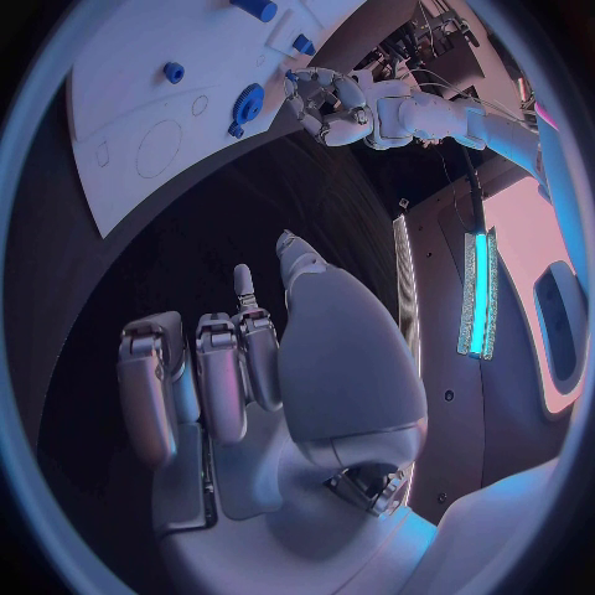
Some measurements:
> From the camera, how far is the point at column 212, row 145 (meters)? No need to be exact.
approximately 0.21 m
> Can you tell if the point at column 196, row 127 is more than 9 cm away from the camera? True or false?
true
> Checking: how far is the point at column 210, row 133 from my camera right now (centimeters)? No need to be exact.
approximately 19 cm
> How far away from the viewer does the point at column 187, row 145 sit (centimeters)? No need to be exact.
approximately 17 cm
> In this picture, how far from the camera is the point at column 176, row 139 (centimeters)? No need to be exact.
approximately 14 cm
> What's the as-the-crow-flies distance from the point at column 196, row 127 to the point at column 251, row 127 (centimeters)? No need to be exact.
approximately 16 cm
